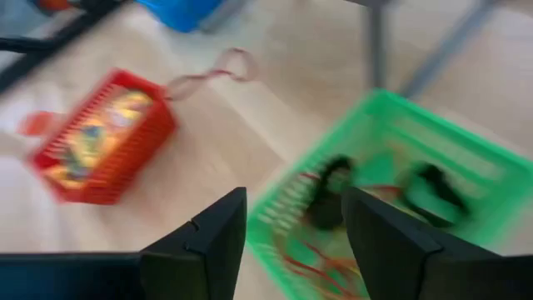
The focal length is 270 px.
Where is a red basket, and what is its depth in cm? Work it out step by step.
Position in the image: (112, 176)
Edges: (58, 194), (162, 87)
Size in pixels = √((162 − 58)² + (194 − 87)²) = 149 px
True size ≈ 15.0 cm
Distance from the camera = focal length × true size ÷ size in pixels = 270 × 15.0 ÷ 149 = 27.2 cm
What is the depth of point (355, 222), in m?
0.09
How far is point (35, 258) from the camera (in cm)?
3.5
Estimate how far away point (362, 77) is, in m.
0.29
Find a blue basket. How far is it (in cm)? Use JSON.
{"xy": [180, 13], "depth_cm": 42.2}
